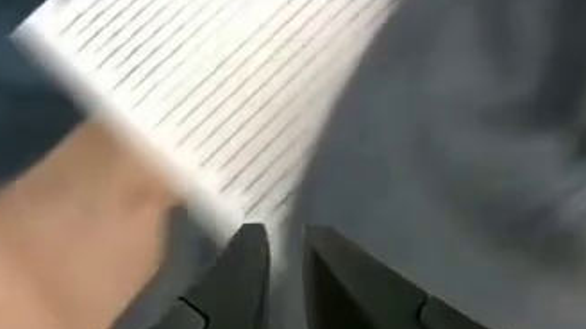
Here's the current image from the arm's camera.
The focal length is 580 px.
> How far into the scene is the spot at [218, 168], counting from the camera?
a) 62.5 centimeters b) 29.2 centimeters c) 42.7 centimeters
b
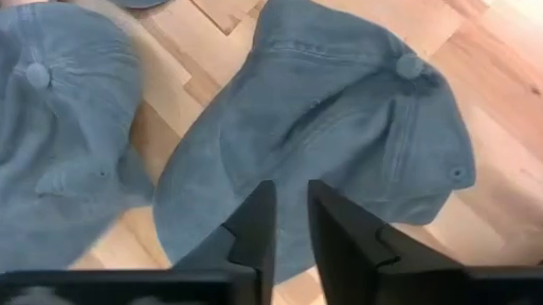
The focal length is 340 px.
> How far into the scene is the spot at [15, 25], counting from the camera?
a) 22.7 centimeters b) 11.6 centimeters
a
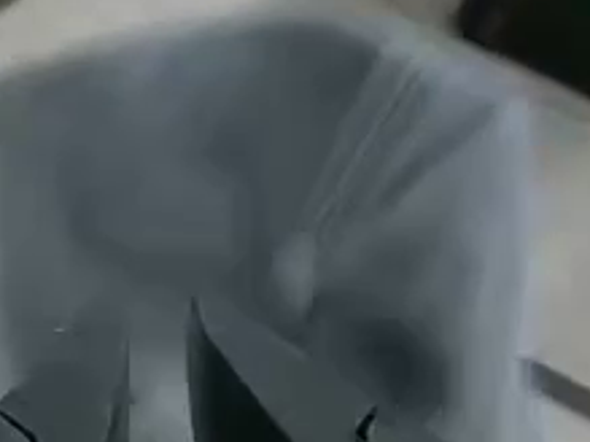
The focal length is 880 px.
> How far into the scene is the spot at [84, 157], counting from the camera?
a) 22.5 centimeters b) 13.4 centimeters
a
